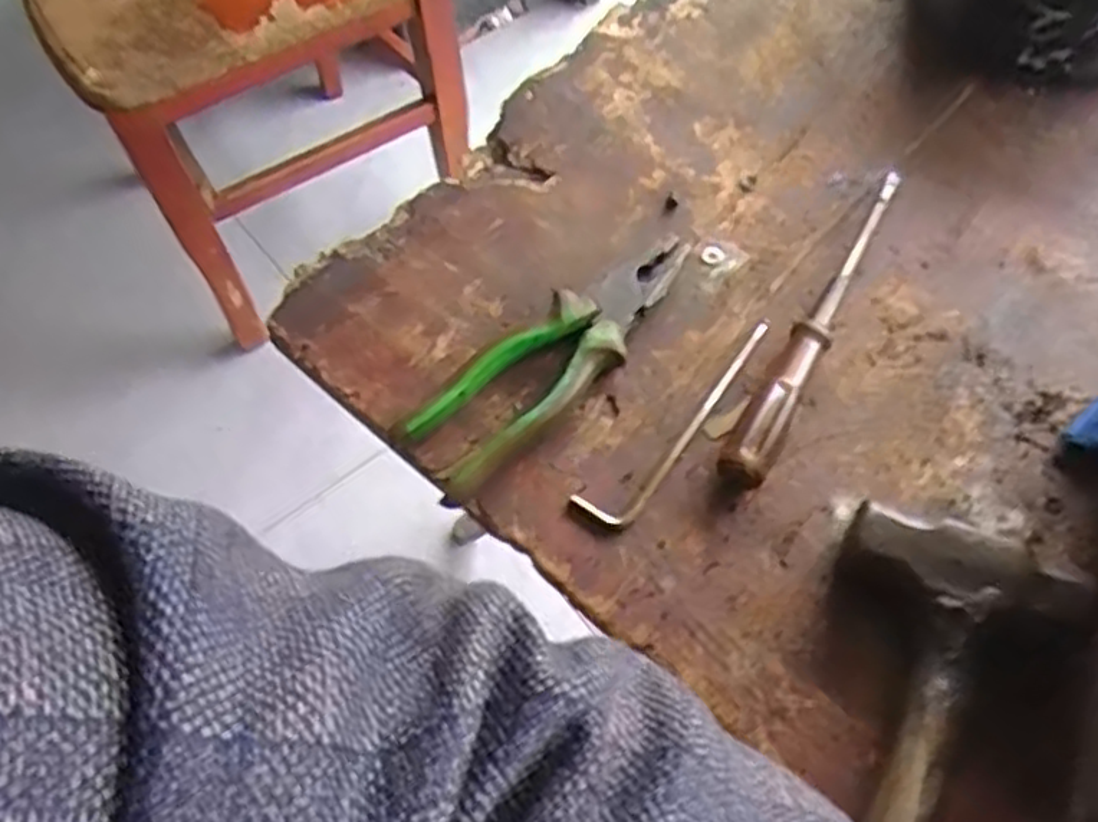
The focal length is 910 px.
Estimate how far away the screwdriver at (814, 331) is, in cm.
48.8
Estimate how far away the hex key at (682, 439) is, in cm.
47.6
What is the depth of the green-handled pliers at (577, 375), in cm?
48.5
